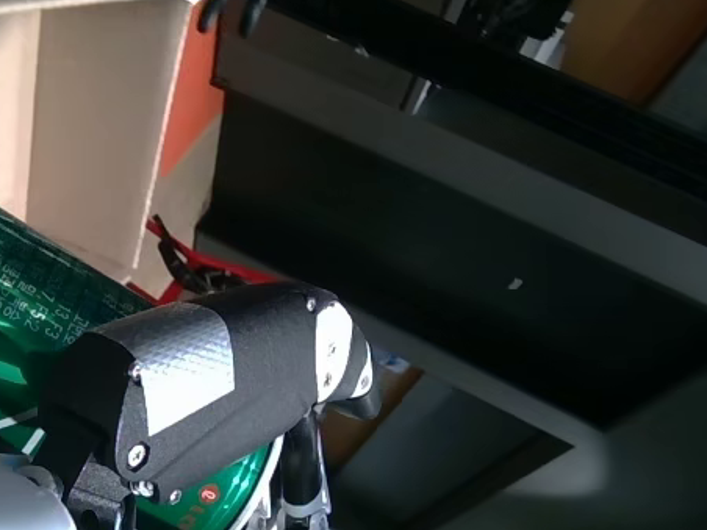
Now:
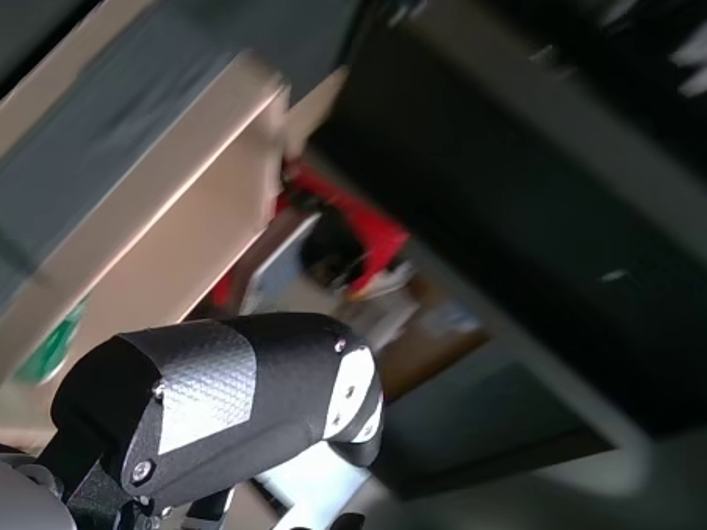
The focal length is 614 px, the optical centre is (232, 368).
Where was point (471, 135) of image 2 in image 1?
[346, 188]
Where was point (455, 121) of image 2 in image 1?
[328, 178]
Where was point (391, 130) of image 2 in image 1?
[273, 201]
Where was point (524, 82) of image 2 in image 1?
[379, 129]
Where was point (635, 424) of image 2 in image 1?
[581, 419]
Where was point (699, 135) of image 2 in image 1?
[536, 94]
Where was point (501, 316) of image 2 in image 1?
[425, 349]
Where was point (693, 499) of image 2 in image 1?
[657, 478]
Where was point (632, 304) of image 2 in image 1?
[540, 306]
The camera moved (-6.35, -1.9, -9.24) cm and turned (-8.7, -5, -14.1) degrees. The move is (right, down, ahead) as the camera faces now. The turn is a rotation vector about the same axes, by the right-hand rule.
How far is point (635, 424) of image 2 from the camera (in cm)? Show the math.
Same point in image 1: (581, 419)
Lens distortion: small
Without the rotation = (581, 419) rotated by (8.7, 5, 14.1) degrees = (638, 421)
Shift in x = 638 − 635 = 3 px, too small to triangulate
Depth ≈ 308.5 cm
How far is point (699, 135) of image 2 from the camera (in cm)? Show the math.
Same point in image 1: (536, 94)
Lens distortion: small
Without the rotation = (536, 94) rotated by (8.7, 5, 14.1) degrees = (712, 59)
Shift in y = 59 − 135 = -76 px
Pixels from centre = 59 − 368 = -309 px
Depth = (focal length × move down − pixels from centre × move ahead) ÷ shift = (614 × (-1.9) − (-309) × (-9.24)) ÷ (-76) = (-1166.6 − 2855.16) ÷ (-76) = -4021.76 ÷ (-76) = 52.9 cm
